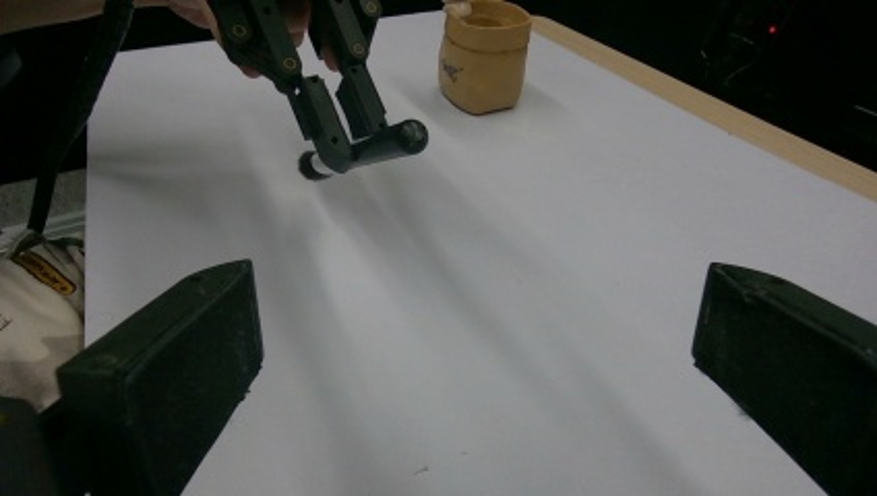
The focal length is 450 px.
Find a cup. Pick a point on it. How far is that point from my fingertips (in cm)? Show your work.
Where the fingertips would meet: at (473, 273), depth ≈ 11.2 cm
Cup: at (482, 56), depth ≈ 37.1 cm
Ahead = object depth - fingertip depth = 37.1 - 11.2 = 25.9 cm
Right of the fingertips ≈ 2.9 cm
Down from the fingertips ≈ -16.4 cm
Total distance = sqrt(ahead^2 + right^2 + down^2) = sqrt(25.9^2 + 2.9^2 + (-16.4)^2) = 30.8 cm
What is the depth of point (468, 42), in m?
0.366
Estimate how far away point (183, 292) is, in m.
0.074
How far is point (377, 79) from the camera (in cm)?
45.4
